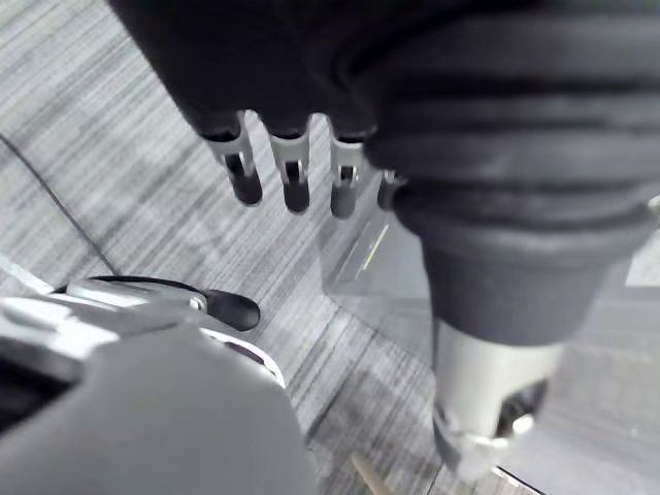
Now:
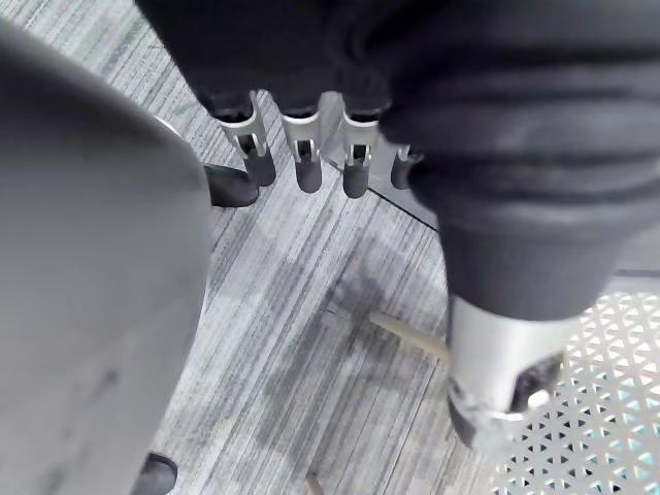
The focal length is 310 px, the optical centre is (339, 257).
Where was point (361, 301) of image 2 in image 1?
[344, 440]
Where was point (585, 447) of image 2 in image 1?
out of view
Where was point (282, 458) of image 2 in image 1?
out of view
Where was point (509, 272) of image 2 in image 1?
on the gripper
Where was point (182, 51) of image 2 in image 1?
on the gripper
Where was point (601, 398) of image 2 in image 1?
out of view
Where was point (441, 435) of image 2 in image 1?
out of view
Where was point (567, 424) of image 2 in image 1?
out of view
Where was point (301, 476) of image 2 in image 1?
out of view
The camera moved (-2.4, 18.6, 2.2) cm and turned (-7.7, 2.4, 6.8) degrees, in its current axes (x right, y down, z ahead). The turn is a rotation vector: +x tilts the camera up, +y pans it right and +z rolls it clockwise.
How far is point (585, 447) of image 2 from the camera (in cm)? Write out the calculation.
Same point in image 1: out of view, so can't triangulate
Estimated depth ≈ 21.1 cm
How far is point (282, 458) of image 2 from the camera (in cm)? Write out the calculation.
Same point in image 1: out of view, so can't triangulate
Estimated depth ≈ 58.5 cm
